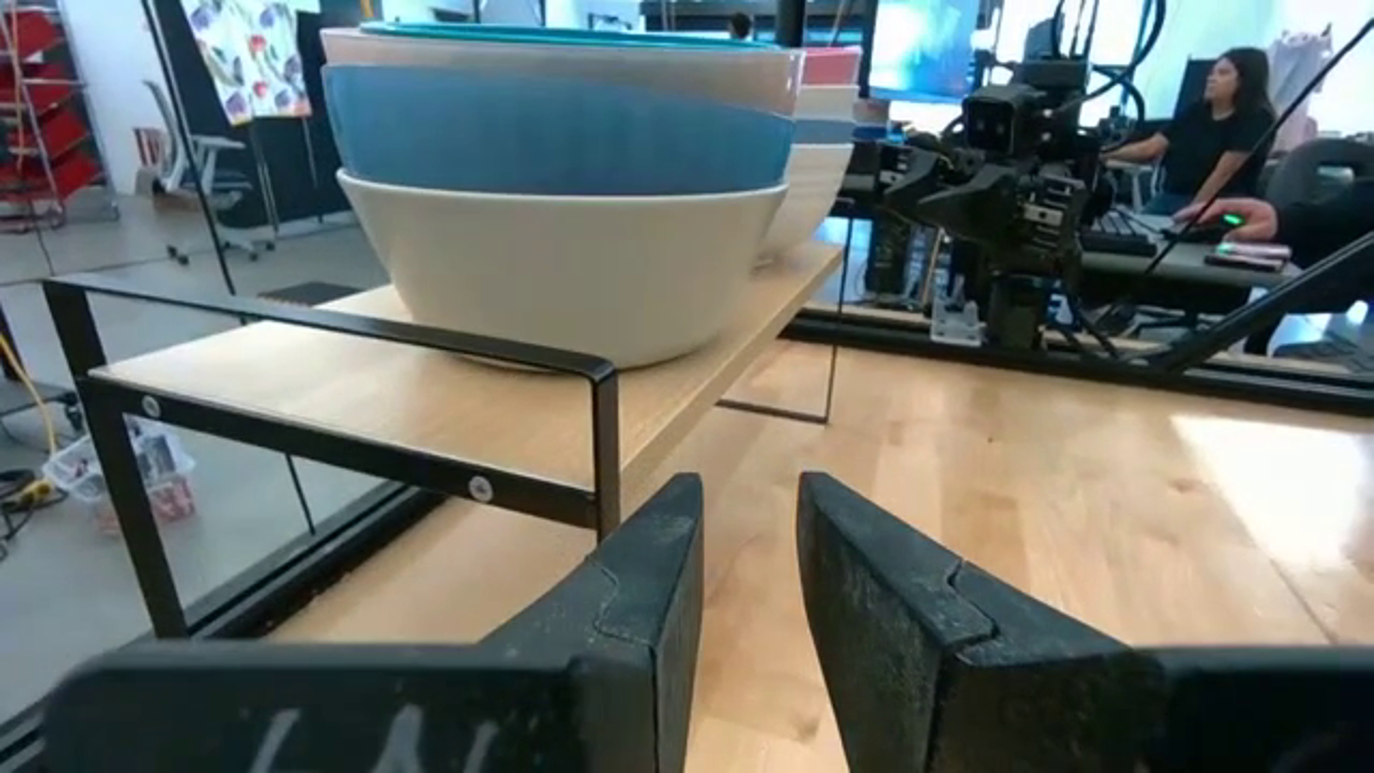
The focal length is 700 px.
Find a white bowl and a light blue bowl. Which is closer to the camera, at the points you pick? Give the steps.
White bowl: at (593, 275), depth ≈ 21.3 cm
Light blue bowl: at (441, 129), depth ≈ 19.2 cm
Depths: 19.2 < 21.3
Closer to the camera: light blue bowl
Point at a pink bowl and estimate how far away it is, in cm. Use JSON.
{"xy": [831, 63], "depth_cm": 38.1}
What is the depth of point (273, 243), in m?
4.622
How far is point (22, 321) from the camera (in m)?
2.887
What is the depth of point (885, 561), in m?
0.075
